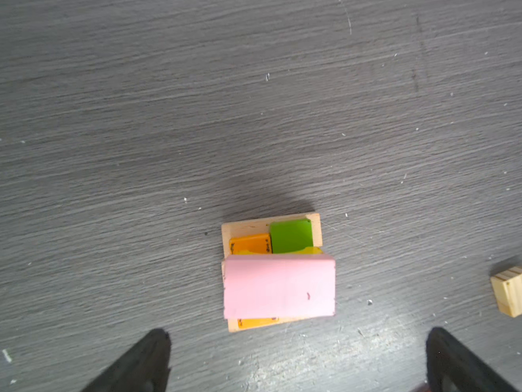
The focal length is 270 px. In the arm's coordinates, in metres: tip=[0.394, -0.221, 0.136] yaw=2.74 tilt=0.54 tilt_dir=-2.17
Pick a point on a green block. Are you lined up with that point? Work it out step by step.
Green block: pixel (290, 235)
Spot straight below the gripper: (281, 307)
Error right in the image ≈ 0.010 m
Error up in the image ≈ 0.030 m
Image right, in the arm's axes = (cos(yaw), sin(yaw)) = (cos(2.74), sin(2.74)) = (-0.920, 0.391)
Image up, in the arm's axes = (-sin(yaw), cos(yaw)) = (-0.391, -0.920)
Move = error right * image right + error up * image up = 0.010 * (-0.920, 0.391) + 0.030 * (-0.391, -0.920) = (-0.021, -0.024) m
Target = tip + move = (0.394, -0.221) + (-0.021, -0.024) = (0.373, -0.245) m
Distance to move = sqrt((-0.021)^2 + (-0.024)^2) = 0.032 m
Lined up (within 0.02 m)? 0.032 >= 0.02, so no
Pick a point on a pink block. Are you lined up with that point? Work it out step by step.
Pink block: pixel (279, 287)
Spot straight below the gripper: (281, 307)
Error right in the image ≈ -0.002 m
Error up in the image ≈ 0.010 m
Image right, in the arm's axes = (cos(yaw), sin(yaw)) = (cos(2.74), sin(2.74)) = (-0.920, 0.391)
Image up, in the arm's axes = (-sin(yaw), cos(yaw)) = (-0.391, -0.920)
Move = error right * image right + error up * image up = -0.002 * (-0.920, 0.391) + 0.010 * (-0.391, -0.920) = (-0.002, -0.010) m
Target = tip + move = (0.394, -0.221) + (-0.002, -0.010) = (0.392, -0.231) m
Distance to move = sqrt((-0.002)^2 + (-0.010)^2) = 0.010 m
Lined up (within 0.02 m)? 0.010 < 0.02, so yes
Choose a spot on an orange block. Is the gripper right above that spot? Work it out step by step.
Orange block: pixel (250, 243)
Spot straight below the gripper: (281, 307)
Error right in the image ≈ -0.017 m
Error up in the image ≈ 0.025 m
Image right, in the arm's axes = (cos(yaw), sin(yaw)) = (cos(2.74), sin(2.74)) = (-0.920, 0.391)
Image up, in the arm's axes = (-sin(yaw), cos(yaw)) = (-0.391, -0.920)
Move = error right * image right + error up * image up = -0.017 * (-0.920, 0.391) + 0.025 * (-0.391, -0.920) = (0.006, -0.030) m
Target = tip + move = (0.394, -0.221) + (0.006, -0.030) = (0.400, -0.251) m
Distance to move = sqrt(0.006^2 + (-0.030)^2) = 0.031 m
Lined up (within 0.02 m)? 0.031 >= 0.02, so no
